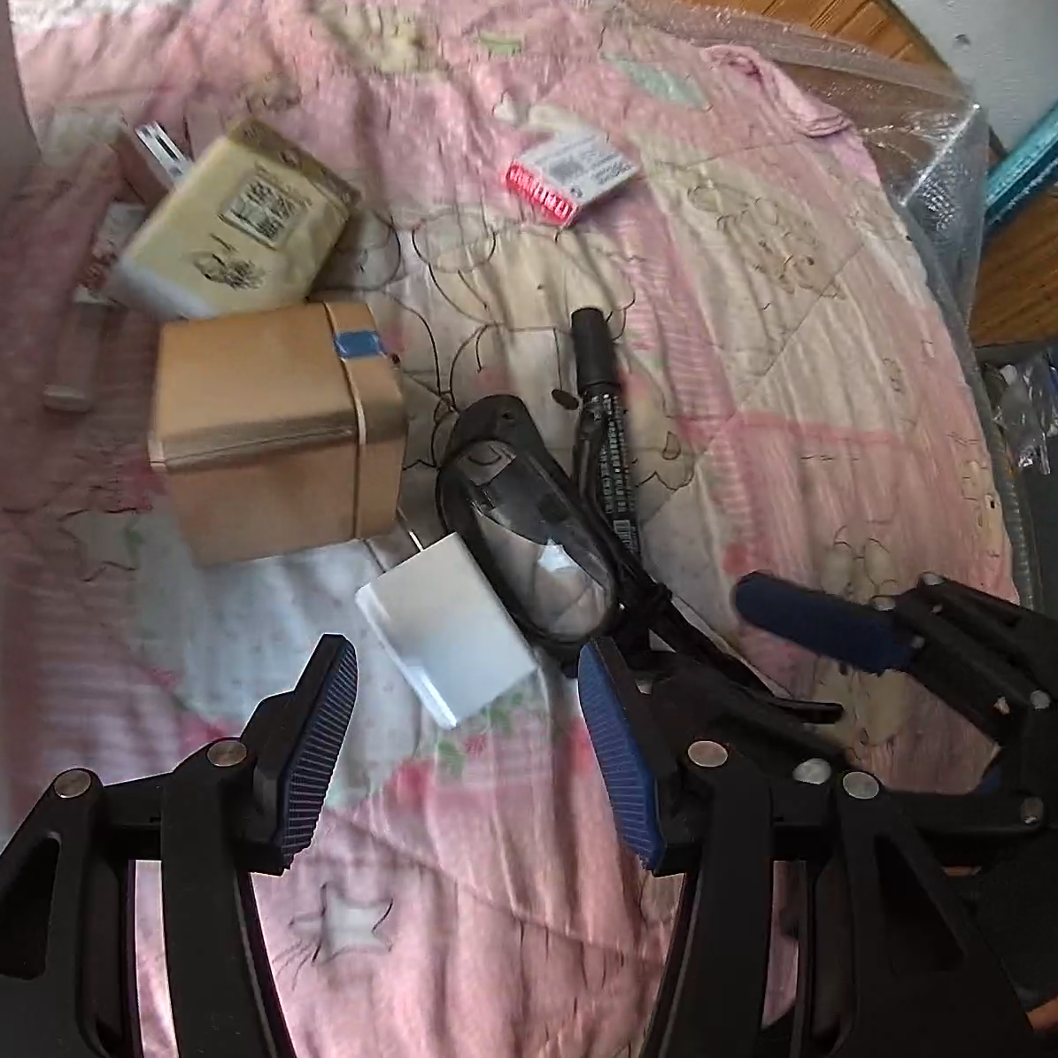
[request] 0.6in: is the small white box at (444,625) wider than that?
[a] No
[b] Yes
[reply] b
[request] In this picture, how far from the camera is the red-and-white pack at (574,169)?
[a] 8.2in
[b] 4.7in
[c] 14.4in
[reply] a
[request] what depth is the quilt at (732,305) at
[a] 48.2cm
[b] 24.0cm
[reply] b
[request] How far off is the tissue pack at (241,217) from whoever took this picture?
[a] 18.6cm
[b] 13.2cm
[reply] b
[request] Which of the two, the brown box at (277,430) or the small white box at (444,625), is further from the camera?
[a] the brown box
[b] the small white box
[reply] b
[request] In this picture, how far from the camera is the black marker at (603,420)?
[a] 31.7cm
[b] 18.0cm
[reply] b
